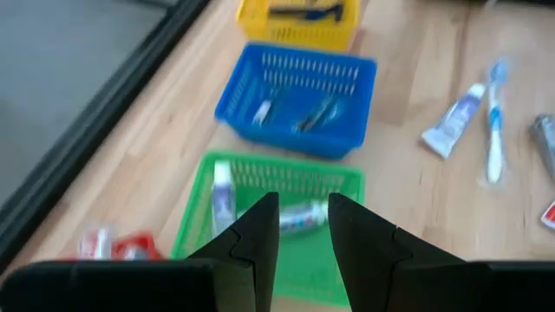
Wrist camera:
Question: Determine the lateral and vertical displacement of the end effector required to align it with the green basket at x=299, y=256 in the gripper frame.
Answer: Right: 9 mm, down: 128 mm.

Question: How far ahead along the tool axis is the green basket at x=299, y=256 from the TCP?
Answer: 127 mm.

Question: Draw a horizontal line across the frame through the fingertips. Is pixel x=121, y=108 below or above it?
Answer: Above.

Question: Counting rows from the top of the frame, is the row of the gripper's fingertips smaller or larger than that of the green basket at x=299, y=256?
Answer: Smaller.

